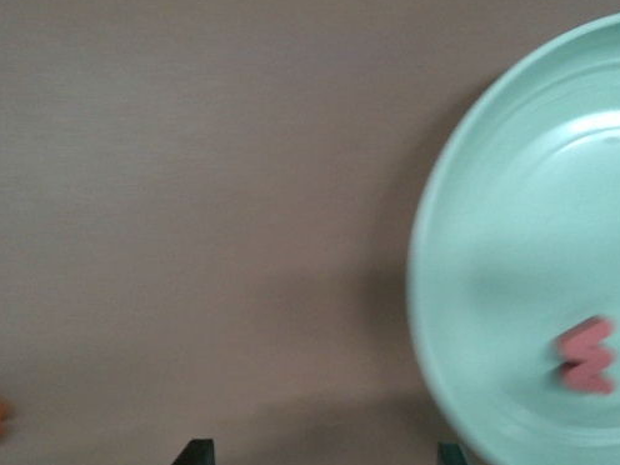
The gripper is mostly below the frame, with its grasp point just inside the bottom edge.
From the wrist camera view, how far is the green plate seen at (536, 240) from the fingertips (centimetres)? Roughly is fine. 13
